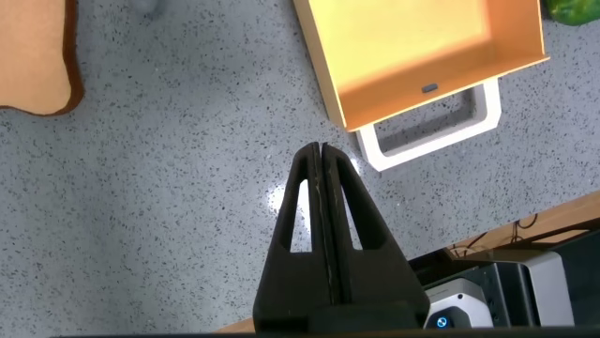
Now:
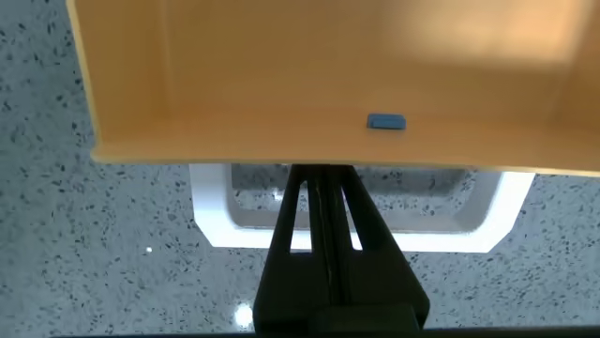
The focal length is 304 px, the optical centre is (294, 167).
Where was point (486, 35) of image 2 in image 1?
out of view
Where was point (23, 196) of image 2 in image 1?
[247, 157]
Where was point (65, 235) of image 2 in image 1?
[269, 175]
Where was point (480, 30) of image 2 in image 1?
out of view
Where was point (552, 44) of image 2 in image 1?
out of view
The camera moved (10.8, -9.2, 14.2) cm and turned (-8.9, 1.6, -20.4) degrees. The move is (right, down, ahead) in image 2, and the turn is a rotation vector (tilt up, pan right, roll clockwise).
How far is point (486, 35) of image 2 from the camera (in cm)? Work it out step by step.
Match in image 1: out of view, so can't triangulate
Depth ≈ 13.1 cm
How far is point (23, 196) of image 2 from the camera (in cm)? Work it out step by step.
Match in image 1: (247, 157)
Lens distortion: small
With the camera's turn undone = (247, 157) rotated by (8.9, -1.6, 20.4) degrees = (252, 92)
Shift in x = 252 - 23 = 229 px
Pixels from centre = 252 - 294 = -42 px
Depth = (focal length × move right - pixels from centre × move ahead) / shift = (304 × 10.8 - (-42) × 14.2) / 229 = (3283.2 - (-596.4)) / 229 = 3879.6 / 229 = 16.9 cm
